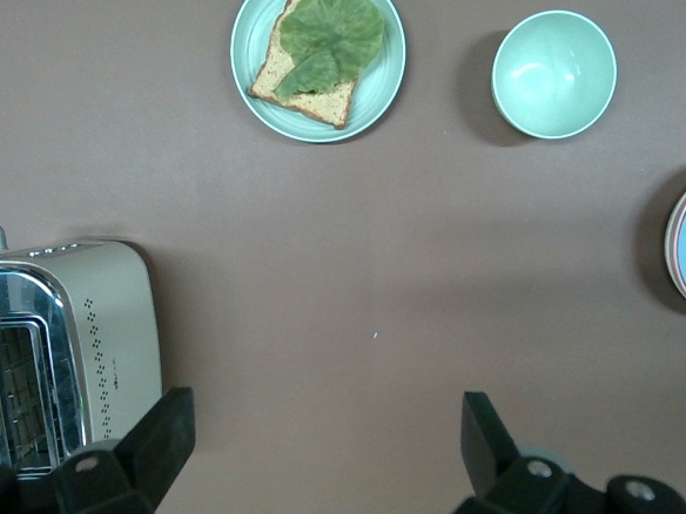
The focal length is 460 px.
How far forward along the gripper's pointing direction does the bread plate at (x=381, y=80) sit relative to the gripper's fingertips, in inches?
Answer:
15.2 in
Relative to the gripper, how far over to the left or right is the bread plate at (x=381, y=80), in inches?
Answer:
right: 1.5 in
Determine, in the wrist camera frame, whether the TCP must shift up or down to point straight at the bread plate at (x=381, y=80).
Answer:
up
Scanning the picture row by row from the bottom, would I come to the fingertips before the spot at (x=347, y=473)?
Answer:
no
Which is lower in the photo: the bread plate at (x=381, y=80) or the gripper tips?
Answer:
the gripper tips
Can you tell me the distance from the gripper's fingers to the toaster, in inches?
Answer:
13.4 in
